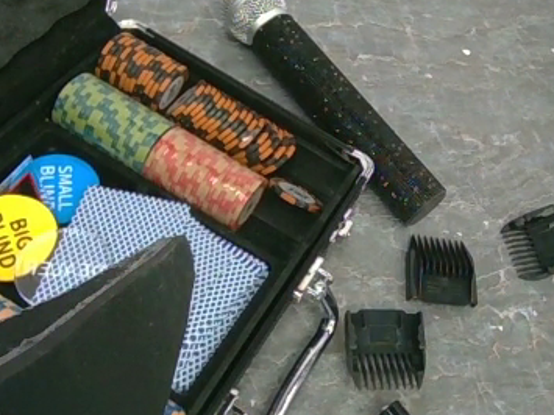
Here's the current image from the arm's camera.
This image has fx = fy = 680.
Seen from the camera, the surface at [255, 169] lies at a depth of 452 millimeters.
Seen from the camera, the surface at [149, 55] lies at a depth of 464 millimeters.
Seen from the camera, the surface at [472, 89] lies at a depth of 566 millimeters.
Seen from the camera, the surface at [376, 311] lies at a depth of 431 millimeters.
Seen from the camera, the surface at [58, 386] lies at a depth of 97 millimeters.
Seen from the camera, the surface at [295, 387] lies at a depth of 403 millimeters.
